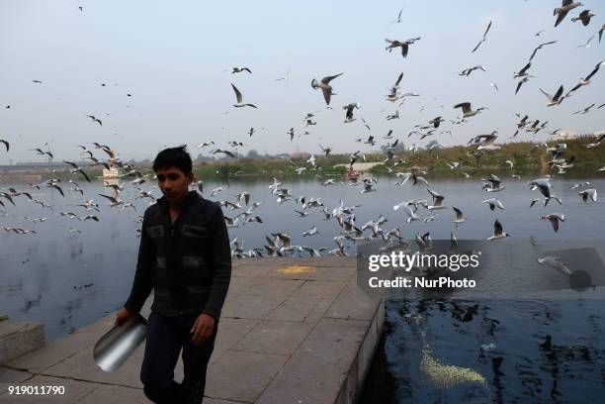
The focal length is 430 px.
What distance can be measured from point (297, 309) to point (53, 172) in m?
16.2

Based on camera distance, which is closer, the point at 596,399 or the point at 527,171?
the point at 596,399

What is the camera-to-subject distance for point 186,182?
3.33 metres

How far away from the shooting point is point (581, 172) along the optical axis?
54438 millimetres

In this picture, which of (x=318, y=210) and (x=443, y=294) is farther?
(x=318, y=210)

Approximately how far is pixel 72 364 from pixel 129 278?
12.2 metres

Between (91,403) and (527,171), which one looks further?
(527,171)

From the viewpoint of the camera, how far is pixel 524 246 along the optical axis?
57.2ft

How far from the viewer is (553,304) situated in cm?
989

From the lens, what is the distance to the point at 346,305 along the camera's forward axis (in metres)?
7.02

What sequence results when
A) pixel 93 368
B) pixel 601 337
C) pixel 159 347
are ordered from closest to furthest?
pixel 159 347 → pixel 93 368 → pixel 601 337

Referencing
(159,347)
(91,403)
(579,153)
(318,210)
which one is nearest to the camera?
(159,347)

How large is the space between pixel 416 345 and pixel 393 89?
8.55m

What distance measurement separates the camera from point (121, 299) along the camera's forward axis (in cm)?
1363

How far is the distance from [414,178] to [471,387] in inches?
356

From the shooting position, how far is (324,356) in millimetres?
5211

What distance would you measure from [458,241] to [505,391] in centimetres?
1291

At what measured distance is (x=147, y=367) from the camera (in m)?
3.20

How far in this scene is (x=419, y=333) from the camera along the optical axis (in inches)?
330

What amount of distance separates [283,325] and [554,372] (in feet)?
14.2

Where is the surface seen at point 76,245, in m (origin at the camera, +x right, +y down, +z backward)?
(-13.20, 2.51, -25.06)

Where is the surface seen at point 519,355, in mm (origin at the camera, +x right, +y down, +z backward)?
(3685, 2611, -7285)

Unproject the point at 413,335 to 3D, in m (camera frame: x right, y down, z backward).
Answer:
(2.14, 2.56, -8.26)
